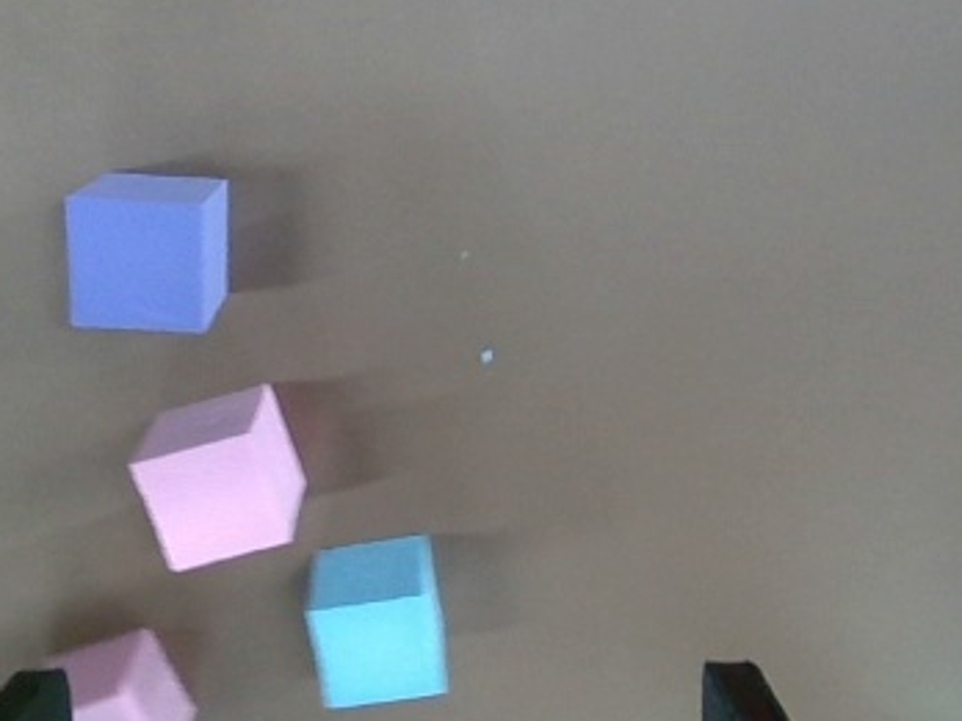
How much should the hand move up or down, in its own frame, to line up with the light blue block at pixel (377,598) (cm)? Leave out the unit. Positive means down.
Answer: 13.2
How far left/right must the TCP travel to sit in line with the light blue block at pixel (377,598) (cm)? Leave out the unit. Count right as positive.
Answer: -2.7
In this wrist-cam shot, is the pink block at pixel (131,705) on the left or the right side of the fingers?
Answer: left
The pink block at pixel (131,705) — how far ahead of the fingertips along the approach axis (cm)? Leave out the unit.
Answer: 35.7
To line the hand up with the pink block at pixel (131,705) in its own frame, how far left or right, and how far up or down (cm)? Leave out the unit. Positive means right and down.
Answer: (-15.2, 19.0)
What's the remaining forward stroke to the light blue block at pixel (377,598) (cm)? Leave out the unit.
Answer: 35.6
